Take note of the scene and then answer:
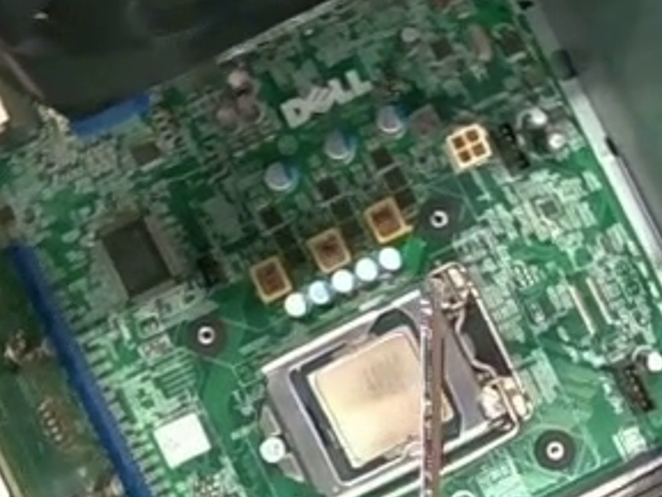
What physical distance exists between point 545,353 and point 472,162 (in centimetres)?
6.0

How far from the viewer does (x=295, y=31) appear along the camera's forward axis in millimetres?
270

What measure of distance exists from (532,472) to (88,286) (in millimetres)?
139

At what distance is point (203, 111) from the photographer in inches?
10.60

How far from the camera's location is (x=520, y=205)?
26.5cm

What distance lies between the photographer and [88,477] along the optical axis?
0.230 meters

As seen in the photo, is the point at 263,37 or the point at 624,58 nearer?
the point at 624,58

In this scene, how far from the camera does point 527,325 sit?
0.263 meters

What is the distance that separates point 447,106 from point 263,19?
0.071 meters

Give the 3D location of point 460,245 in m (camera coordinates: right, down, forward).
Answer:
(0.038, -0.001, 0.265)

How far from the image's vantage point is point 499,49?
268 millimetres

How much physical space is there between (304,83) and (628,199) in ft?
0.336

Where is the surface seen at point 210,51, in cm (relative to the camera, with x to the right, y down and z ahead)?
(-2.9, -4.7, 22.1)

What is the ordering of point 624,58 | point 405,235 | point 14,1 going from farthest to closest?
point 405,235 > point 624,58 > point 14,1

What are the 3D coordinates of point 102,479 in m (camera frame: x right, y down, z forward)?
(-0.060, 0.060, 0.239)

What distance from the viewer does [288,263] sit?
26.5 cm

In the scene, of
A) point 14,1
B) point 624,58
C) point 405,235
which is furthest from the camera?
point 405,235

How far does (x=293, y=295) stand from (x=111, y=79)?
8.4 cm

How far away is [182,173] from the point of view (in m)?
0.269

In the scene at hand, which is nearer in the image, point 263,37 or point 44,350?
point 44,350

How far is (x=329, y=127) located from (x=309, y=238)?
3.3cm

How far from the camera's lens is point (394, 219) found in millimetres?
260
